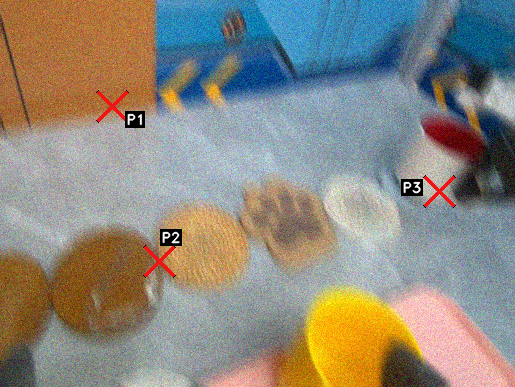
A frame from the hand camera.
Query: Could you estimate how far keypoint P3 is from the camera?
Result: roughly 490 millimeters
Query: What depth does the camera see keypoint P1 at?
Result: roughly 550 millimeters
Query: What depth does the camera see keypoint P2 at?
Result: roughly 369 millimeters
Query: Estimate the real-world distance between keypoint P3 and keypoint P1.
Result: roughly 492 millimeters
